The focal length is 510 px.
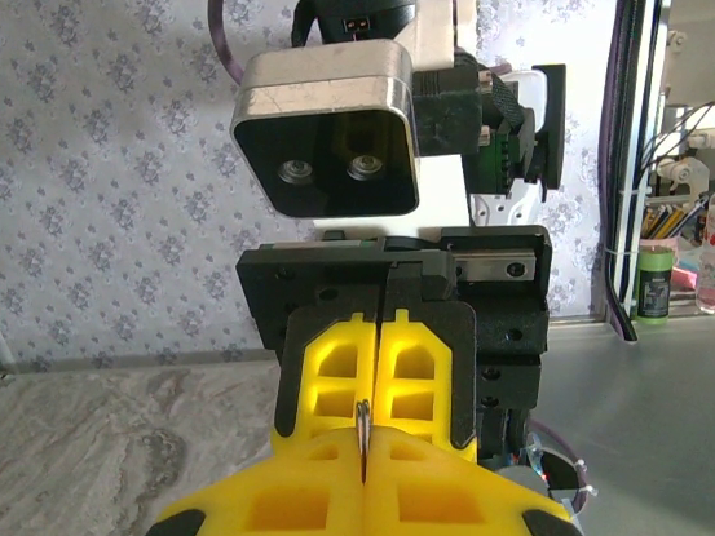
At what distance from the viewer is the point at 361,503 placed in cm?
6.6

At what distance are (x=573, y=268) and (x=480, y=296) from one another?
0.658 m

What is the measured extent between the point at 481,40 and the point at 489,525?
682 mm

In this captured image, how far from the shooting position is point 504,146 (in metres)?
0.266

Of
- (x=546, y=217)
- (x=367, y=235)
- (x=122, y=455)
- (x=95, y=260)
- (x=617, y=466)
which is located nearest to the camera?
(x=367, y=235)

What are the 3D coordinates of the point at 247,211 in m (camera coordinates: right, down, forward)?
(-0.163, -0.084, 0.750)

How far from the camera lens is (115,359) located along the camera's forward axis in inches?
34.22

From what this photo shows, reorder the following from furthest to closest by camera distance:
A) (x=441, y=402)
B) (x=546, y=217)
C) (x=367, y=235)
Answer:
(x=546, y=217)
(x=367, y=235)
(x=441, y=402)

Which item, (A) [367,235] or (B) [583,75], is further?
(B) [583,75]

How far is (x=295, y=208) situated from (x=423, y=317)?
0.047 m

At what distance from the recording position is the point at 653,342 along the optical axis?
0.705 m

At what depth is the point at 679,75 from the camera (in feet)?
2.051

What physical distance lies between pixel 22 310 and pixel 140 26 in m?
0.510

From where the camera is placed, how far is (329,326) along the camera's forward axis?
5.74 inches

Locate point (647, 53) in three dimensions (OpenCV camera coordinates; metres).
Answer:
(0.349, -0.259, 0.608)

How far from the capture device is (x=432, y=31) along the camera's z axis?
0.125 meters

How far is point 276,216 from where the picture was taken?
752 millimetres

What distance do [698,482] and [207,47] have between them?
749 millimetres

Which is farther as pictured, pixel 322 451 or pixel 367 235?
pixel 367 235

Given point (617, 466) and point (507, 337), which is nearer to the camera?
point (507, 337)

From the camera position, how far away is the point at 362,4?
0.603 feet

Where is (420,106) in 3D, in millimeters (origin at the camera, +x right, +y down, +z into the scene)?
(15, -37, 117)

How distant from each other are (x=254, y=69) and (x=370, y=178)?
0.038 m
